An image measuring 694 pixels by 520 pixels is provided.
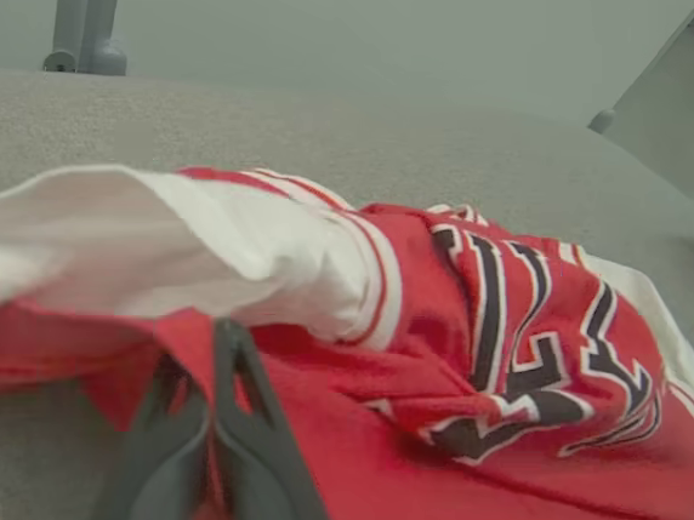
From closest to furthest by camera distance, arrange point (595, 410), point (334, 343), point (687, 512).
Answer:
point (334, 343) < point (595, 410) < point (687, 512)

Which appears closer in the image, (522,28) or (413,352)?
(413,352)

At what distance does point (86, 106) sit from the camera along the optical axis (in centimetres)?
31.5

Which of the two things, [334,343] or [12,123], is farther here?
[12,123]

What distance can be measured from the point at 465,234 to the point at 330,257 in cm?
8.2

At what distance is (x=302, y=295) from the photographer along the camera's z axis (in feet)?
0.436

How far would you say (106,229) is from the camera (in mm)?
107

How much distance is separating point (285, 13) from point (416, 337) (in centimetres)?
65.0

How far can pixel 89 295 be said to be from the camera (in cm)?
11.2

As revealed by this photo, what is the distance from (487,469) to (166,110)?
26.2cm

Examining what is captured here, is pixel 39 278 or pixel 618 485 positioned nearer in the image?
pixel 39 278

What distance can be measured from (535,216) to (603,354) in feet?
0.774

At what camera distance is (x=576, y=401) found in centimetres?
19.3

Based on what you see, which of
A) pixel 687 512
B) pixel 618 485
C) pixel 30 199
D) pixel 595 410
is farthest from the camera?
pixel 687 512

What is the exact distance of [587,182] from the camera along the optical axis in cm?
53.2

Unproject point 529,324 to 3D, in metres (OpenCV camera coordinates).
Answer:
(0.056, 0.021, 0.206)

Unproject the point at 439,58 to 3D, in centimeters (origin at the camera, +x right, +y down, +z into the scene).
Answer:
(12.5, -28.5, 92.5)

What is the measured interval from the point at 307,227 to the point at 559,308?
0.114 meters

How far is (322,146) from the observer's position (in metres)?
0.386

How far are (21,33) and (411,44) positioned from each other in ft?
1.712

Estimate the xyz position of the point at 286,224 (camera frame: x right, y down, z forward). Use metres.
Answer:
(-0.012, -0.007, 0.125)

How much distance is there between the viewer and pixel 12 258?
0.104 metres

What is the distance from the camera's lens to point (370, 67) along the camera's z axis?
86.9cm
